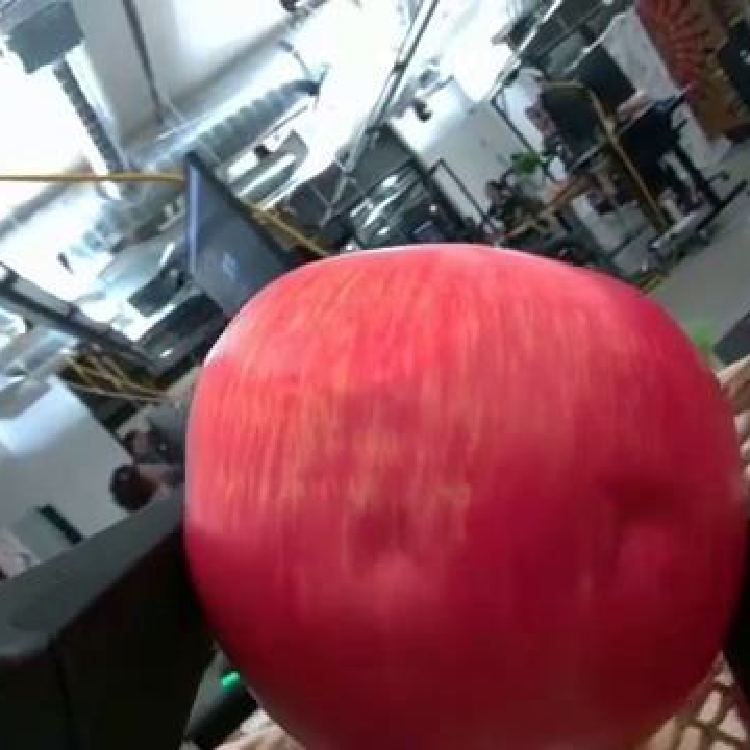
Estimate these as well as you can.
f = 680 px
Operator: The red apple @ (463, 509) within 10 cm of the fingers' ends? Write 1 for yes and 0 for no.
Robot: 1
